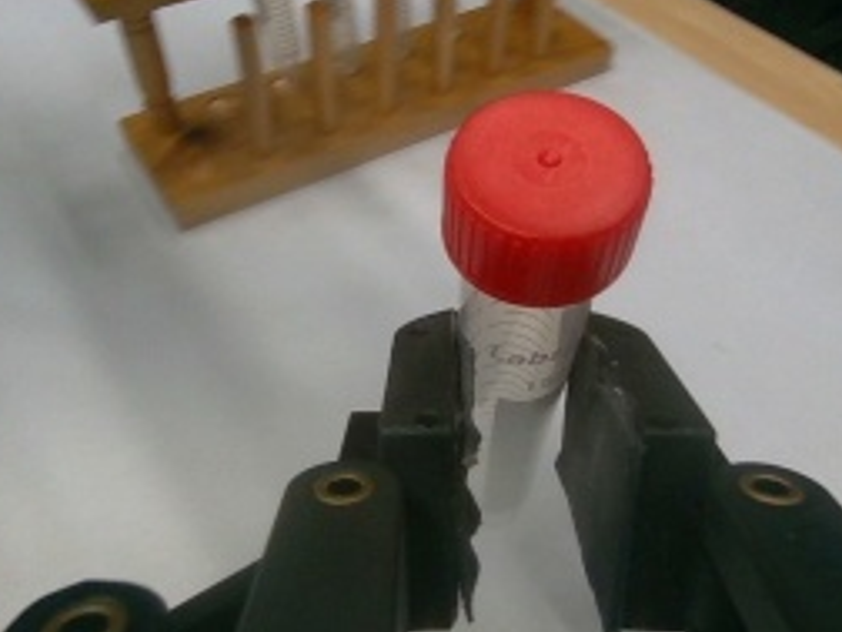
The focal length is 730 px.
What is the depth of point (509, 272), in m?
0.068
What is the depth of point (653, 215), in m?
0.319
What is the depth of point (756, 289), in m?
0.293
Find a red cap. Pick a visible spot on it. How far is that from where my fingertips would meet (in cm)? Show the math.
Where the fingertips would meet: pixel (500, 379), depth ≈ 11.2 cm
Red cap: pixel (546, 192), depth ≈ 6.5 cm
Forward = object depth - fingertip depth = 6.5 - 11.2 = -4.7 cm
Right of the fingertips ≈ 0.0 cm
Down from the fingertips ≈ -1.9 cm
Total distance = √(forward² + right² + down²) = √((-4.7)² + 0.0² + (-1.9)²) = 5.1 cm
